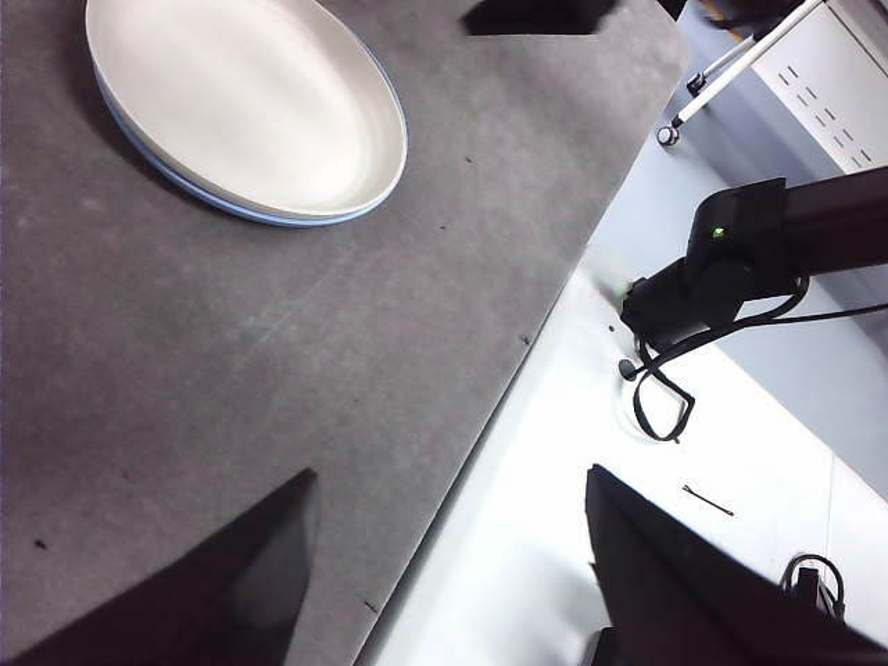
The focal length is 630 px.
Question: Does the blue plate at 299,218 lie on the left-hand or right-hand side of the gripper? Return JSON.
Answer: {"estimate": "left"}

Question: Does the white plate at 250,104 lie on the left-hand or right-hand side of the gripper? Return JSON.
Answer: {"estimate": "left"}

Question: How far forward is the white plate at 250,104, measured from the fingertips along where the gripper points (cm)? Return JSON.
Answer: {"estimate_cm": 34.1}

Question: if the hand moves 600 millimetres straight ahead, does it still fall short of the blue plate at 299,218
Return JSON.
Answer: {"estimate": false}

